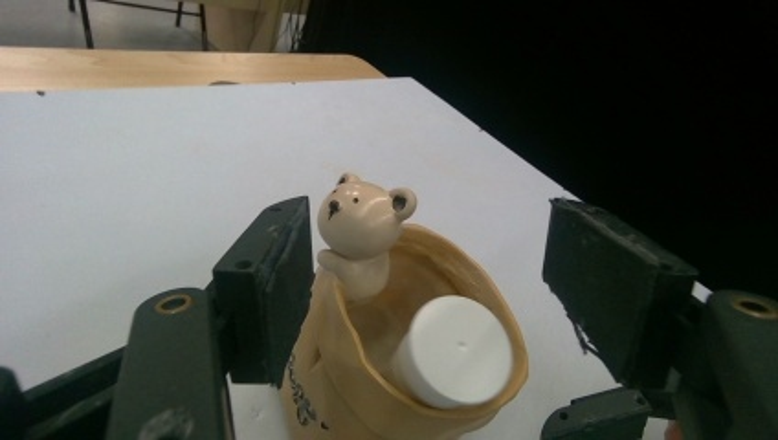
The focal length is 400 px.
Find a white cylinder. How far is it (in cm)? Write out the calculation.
Position in the image: (455, 352)
Opposite edges: (432, 406), (482, 306)
Size in pixels = sqrt((482 - 432)**2 + (406 - 306)**2) = 112 px
Actual size ~ 2.8 cm
Distance = focal length * actual size / size in pixels = 400 * 2.8 / 112 = 10.0 cm
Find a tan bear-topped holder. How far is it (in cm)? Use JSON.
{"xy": [338, 380], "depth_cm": 11.7}
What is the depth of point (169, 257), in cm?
20.0
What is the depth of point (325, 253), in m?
0.129
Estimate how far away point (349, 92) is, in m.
0.428
